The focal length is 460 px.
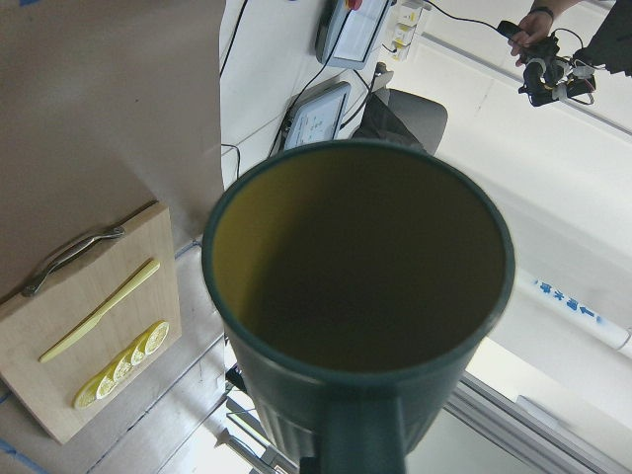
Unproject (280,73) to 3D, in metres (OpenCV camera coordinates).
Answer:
(-0.065, -0.304, 0.840)

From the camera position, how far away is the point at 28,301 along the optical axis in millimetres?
454

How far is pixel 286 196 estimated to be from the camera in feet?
0.464

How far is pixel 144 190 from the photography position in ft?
1.751

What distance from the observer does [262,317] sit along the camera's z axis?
0.165 meters

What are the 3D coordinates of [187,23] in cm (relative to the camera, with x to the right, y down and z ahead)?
(-12.6, -21.2, 44.9)

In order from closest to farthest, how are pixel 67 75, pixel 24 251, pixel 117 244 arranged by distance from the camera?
pixel 67 75 → pixel 24 251 → pixel 117 244

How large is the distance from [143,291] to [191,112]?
0.254m

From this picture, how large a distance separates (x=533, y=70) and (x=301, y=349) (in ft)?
3.316

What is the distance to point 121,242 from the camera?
20.69 inches

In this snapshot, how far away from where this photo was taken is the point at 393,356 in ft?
0.567

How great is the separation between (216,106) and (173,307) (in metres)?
0.330

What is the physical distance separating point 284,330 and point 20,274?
385 mm

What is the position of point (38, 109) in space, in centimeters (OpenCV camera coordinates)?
(-22.3, -10.5, 36.7)

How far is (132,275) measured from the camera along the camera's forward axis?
57.7cm

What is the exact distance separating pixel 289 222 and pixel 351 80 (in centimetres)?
103.0

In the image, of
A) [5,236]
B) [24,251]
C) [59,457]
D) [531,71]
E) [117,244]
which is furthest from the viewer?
[531,71]

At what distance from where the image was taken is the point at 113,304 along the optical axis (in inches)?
22.28

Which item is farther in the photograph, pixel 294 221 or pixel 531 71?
pixel 531 71

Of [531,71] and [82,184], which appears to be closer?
[82,184]

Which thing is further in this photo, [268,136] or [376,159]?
[268,136]

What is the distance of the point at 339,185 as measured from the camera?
0.468ft

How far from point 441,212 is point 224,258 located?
64mm
